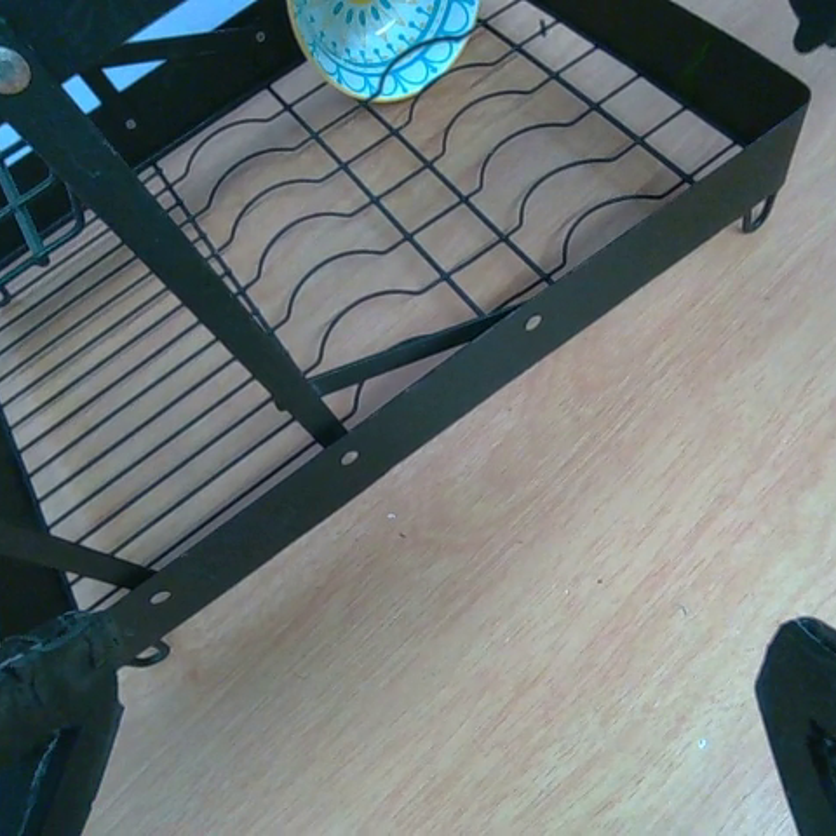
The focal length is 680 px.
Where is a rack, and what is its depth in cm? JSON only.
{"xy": [199, 300], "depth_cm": 17.8}
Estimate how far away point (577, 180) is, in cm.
38.2
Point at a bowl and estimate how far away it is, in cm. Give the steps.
Position in the image: (380, 51)
Endpoints: (302, 51), (460, 51)
Size in pixels = 460 - 302 = 158 px
Physical size ≈ 9.8 cm
Distance from the camera = focal length · physical size / size in pixels = 680 · 9.8 / 158 = 42.2 cm
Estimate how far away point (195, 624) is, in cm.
32.7
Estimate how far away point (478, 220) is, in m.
0.386
